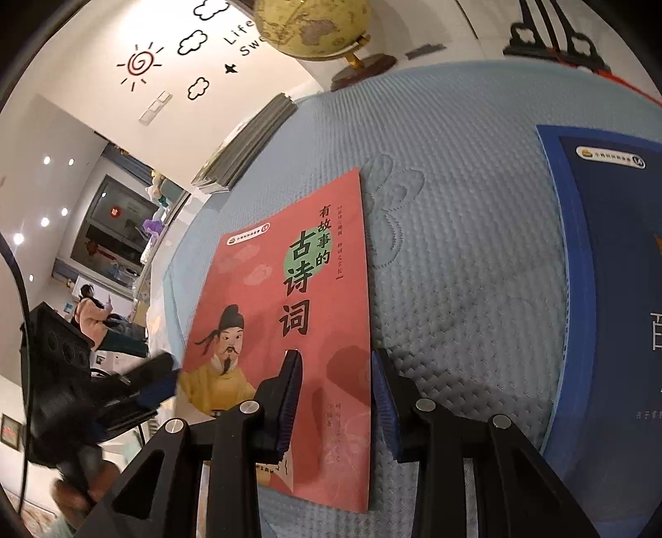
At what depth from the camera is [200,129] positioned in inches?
49.08

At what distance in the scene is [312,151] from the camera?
11.20 inches

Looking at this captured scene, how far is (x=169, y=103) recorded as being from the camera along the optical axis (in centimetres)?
102.2

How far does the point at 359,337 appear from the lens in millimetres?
141

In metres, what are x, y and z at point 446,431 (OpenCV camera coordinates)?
(0.034, 0.041, 0.063)

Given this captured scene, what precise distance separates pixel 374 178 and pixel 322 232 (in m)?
0.06

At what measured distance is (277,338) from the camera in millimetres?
173

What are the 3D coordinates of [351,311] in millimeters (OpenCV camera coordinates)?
(10, 11, 152)

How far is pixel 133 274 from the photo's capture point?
3987mm

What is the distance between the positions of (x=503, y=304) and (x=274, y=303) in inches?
6.04

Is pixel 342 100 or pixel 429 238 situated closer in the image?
pixel 429 238

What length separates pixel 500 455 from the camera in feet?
0.17

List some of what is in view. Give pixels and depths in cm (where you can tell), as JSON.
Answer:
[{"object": "round yellowish globe", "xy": [314, 25]}, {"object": "dark blue glossy book", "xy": [608, 289]}, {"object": "pale blue quilted cloth", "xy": [463, 257], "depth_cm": 12.7}]

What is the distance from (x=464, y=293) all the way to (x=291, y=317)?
0.11 m

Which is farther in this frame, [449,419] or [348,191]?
[348,191]

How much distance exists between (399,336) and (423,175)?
0.12 metres

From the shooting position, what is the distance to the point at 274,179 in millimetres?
310

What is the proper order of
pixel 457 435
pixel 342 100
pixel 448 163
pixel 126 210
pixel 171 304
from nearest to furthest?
pixel 457 435, pixel 448 163, pixel 342 100, pixel 171 304, pixel 126 210
